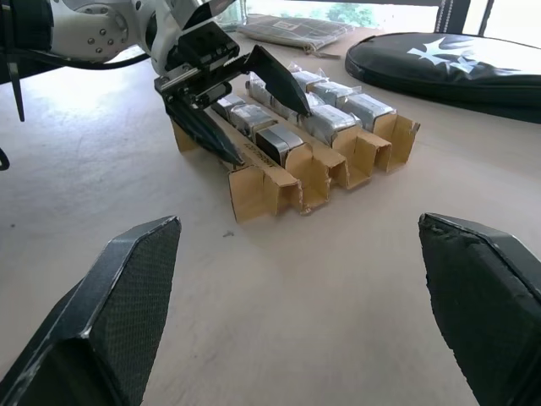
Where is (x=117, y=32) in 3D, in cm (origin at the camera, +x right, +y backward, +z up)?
(-13.1, -29.0, 14.8)

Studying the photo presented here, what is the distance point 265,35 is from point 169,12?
35.8 centimetres

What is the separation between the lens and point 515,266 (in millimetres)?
64

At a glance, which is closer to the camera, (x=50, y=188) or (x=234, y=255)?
(x=234, y=255)

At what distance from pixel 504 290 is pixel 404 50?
466 mm

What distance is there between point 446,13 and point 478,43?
339 millimetres

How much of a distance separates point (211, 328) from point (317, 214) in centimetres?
11.5

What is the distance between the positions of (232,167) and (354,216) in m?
0.100

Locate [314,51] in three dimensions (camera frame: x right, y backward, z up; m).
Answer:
(0.078, -0.538, 0.243)

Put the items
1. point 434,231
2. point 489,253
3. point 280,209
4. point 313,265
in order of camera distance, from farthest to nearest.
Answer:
1. point 280,209
2. point 313,265
3. point 434,231
4. point 489,253

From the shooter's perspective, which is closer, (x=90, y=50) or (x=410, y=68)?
(x=90, y=50)

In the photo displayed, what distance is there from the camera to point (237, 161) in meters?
0.243

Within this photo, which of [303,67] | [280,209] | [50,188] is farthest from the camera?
[303,67]

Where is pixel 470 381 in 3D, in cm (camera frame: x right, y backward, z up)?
(4.5, -7.3, -4.0)

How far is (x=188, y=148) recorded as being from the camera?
0.347 metres

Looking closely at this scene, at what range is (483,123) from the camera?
331mm

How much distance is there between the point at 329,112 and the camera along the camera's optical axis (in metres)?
0.282

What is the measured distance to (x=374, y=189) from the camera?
267 mm

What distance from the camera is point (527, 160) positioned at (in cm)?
27.5

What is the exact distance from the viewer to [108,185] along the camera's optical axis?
30.5 cm

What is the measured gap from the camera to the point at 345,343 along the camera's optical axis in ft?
0.540

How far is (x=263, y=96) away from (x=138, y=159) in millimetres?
142

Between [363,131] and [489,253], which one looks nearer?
[489,253]
